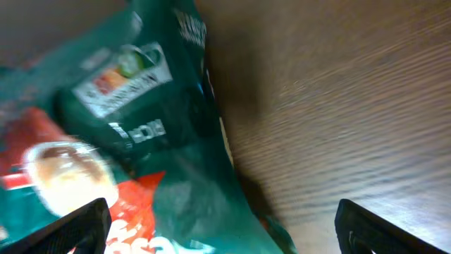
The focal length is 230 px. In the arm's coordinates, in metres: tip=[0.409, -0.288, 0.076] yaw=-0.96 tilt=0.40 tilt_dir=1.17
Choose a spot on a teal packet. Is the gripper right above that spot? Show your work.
Teal packet: at (118, 85)
Where the gripper would land: (247, 162)
Gap right in the image ≈ -0.047 m
Gap up in the image ≈ 0.051 m
Image right, in the arm's axes = (cos(yaw), sin(yaw)) = (cos(-0.96), sin(-0.96)) = (0.574, -0.819)
Image up, in the arm's axes = (-sin(yaw), cos(yaw)) = (0.819, 0.574)
Move = gap right × image right + gap up × image up = -0.047 × (0.574, -0.819) + 0.051 × (0.819, 0.574) = (0.015, 0.068) m
New position = tip + move = (0.409, -0.288) + (0.015, 0.068) = (0.424, -0.220) m
Length of the move = √(0.015² + 0.068²) = 0.070 m
Lined up (within 0.02 m)? 0.070 ≥ 0.02, so no
